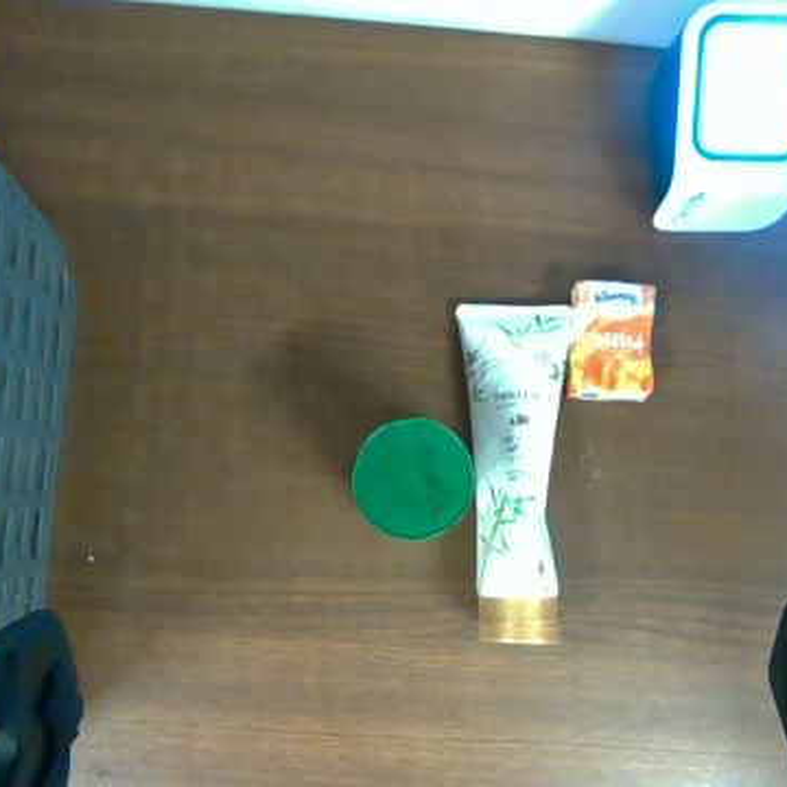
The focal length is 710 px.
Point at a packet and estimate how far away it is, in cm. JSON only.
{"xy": [613, 304], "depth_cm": 45.9}
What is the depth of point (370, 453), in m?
0.379
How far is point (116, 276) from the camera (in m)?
0.473
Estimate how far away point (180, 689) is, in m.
0.435
